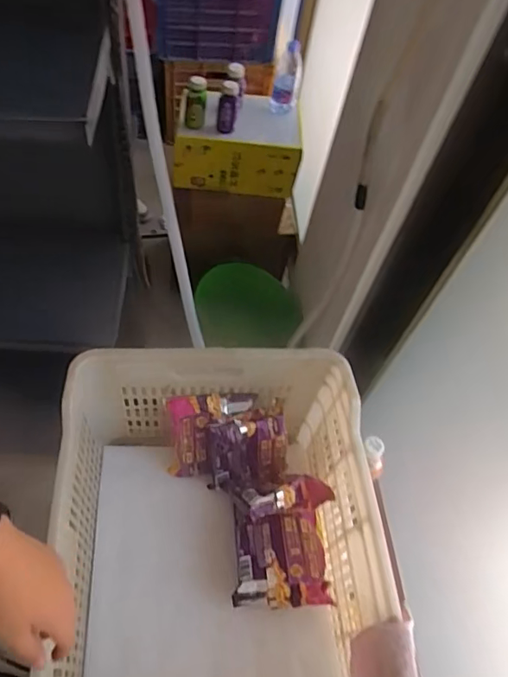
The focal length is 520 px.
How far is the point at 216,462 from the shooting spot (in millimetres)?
865

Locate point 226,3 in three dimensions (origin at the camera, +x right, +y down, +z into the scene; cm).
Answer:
(-12.2, -130.0, 194.6)

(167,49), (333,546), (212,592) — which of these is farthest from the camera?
(167,49)

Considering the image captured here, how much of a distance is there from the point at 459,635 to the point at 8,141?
52.29 inches

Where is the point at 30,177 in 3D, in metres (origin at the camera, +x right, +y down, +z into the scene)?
(-0.511, -0.363, 1.091)

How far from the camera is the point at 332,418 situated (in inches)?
32.54

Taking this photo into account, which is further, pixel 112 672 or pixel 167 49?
pixel 167 49

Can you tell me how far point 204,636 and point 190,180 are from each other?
1178 mm

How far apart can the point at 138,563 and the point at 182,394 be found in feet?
1.015

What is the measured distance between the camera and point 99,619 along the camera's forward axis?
867 mm

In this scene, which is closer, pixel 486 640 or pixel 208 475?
pixel 208 475

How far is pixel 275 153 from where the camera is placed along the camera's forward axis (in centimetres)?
142.0

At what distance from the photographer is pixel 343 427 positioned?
31.48 inches

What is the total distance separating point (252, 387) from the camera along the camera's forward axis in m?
0.848

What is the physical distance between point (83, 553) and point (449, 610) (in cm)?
76.3

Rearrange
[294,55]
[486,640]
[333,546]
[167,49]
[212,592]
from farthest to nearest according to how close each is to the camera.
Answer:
[167,49] → [294,55] → [486,640] → [212,592] → [333,546]

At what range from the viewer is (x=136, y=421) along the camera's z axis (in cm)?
92.2

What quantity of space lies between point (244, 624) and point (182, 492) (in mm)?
229

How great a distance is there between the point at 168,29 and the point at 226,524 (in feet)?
6.578

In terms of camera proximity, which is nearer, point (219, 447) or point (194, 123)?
point (219, 447)

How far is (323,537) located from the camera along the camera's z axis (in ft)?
2.790

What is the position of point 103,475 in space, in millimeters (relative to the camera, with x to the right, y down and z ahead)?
(-283, 249, 924)

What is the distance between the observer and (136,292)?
7.063 feet
